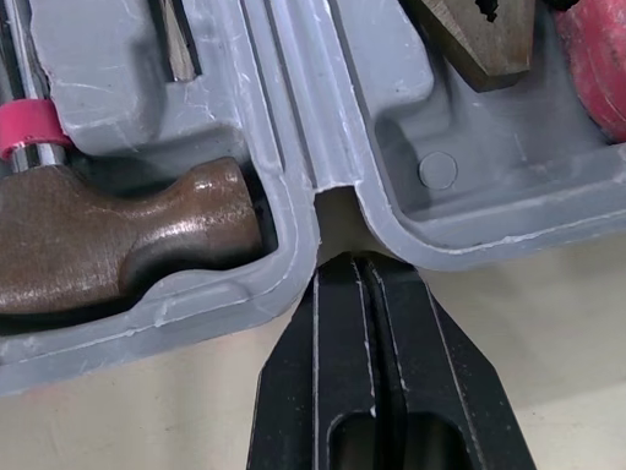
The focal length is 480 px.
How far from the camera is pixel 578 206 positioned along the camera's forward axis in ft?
0.286

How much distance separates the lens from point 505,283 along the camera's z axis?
0.104 metres

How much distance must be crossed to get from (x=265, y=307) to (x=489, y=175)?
52 millimetres

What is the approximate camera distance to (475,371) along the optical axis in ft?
0.211

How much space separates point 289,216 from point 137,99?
0.037 metres

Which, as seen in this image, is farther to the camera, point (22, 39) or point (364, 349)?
point (22, 39)

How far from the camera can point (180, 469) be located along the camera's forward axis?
0.100 metres

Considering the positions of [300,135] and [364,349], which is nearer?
[364,349]

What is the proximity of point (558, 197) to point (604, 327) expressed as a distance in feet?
0.121

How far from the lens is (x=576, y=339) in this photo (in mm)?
104

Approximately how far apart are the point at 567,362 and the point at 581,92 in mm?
58

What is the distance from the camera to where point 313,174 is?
0.086 m

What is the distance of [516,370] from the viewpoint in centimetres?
10.3

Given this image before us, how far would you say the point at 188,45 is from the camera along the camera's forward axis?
0.305 feet

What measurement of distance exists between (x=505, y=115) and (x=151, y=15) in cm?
7.3

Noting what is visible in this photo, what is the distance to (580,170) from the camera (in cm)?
9.3

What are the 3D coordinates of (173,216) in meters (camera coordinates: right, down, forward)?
(-0.025, -0.003, 0.085)

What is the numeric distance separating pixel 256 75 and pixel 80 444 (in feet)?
0.275

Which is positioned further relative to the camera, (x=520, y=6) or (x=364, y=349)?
(x=520, y=6)

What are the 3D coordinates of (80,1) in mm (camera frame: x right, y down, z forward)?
(-44, -44, 91)

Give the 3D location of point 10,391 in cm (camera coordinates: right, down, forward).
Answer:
(-5.0, 2.6, 7.8)
